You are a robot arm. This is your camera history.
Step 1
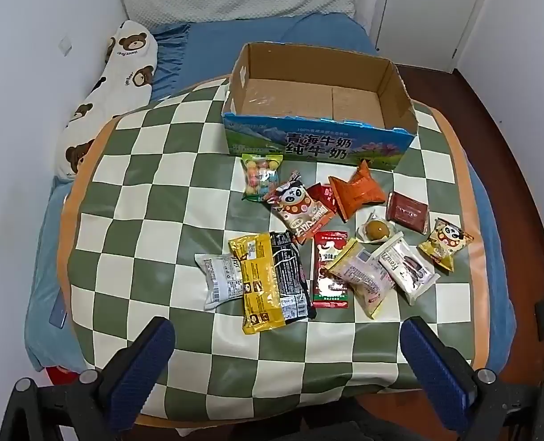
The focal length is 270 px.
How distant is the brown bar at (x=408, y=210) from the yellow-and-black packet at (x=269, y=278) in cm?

29.4

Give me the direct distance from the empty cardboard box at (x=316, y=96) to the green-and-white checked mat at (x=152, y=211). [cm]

43.0

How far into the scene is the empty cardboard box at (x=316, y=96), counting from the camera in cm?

58.2

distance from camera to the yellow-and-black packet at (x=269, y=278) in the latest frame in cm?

43.1

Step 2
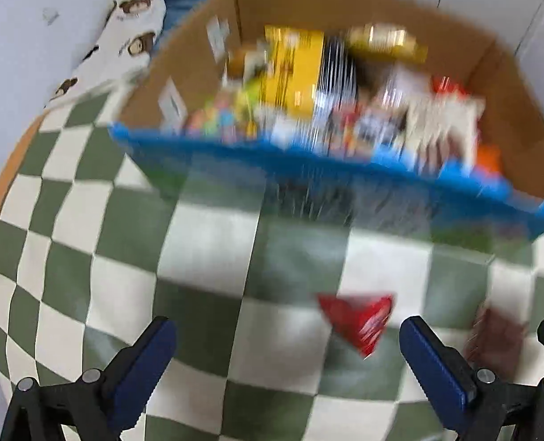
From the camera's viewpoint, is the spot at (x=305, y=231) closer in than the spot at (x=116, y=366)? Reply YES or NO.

NO

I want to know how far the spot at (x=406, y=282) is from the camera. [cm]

22.6

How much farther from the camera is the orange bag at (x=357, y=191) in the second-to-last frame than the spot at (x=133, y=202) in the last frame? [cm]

19.5

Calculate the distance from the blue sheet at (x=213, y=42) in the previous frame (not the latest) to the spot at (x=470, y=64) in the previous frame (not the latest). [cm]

203.4

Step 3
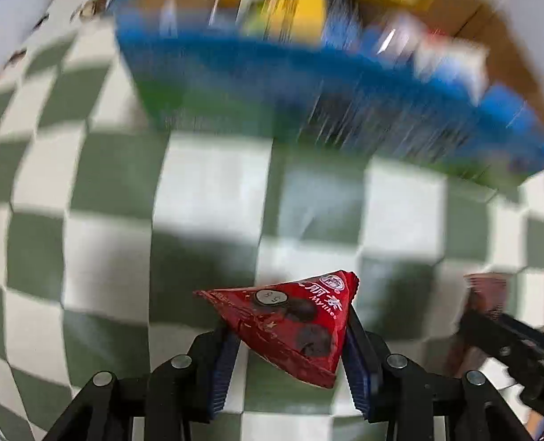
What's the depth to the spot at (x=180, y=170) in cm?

23.0

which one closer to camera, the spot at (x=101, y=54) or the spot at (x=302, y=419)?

spot at (x=302, y=419)

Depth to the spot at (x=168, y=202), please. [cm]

22.5

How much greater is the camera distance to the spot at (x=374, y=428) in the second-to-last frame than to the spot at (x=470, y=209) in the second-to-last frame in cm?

3.8

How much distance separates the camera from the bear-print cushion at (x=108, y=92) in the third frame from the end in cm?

103.8

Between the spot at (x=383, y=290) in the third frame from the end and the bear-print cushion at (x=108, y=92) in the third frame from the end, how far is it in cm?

135.6

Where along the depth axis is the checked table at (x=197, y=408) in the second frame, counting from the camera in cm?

20.7

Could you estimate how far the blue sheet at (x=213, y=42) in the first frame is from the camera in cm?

123.2

